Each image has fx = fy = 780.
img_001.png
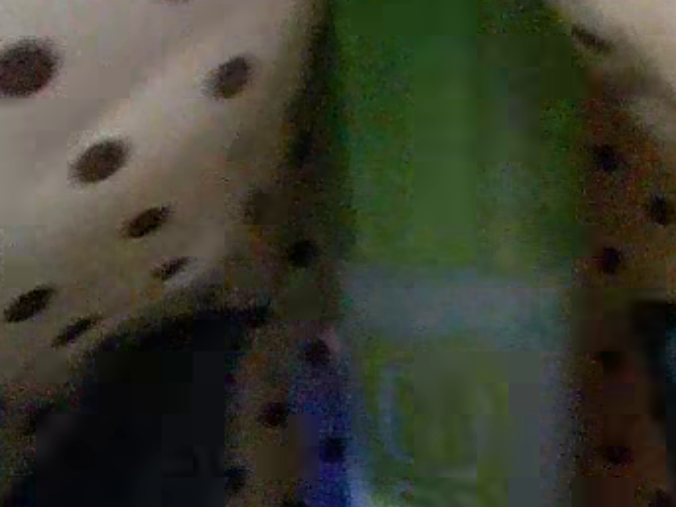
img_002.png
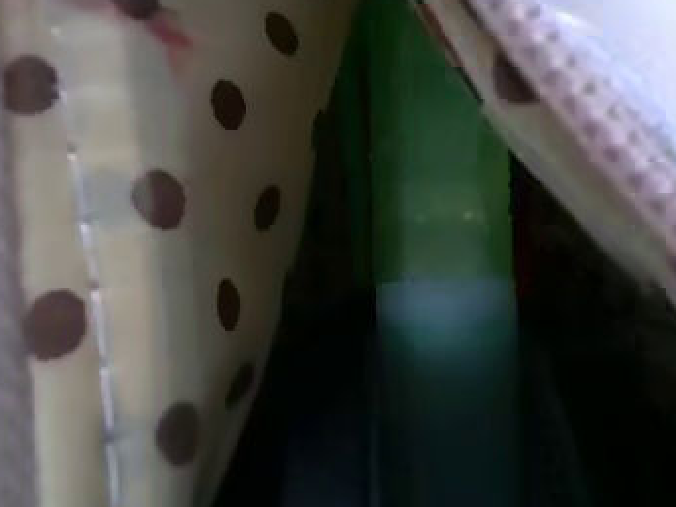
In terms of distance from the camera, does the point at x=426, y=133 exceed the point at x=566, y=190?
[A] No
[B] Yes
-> B
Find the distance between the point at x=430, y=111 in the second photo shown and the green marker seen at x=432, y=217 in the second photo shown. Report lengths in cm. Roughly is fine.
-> 1 cm
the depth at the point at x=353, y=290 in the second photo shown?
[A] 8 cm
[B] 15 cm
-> A
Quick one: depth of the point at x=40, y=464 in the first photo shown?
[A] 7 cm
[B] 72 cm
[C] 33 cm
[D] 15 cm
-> A
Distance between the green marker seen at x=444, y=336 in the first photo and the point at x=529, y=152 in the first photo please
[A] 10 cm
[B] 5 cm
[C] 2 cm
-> C
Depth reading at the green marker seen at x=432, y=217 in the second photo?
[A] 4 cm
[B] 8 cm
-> B
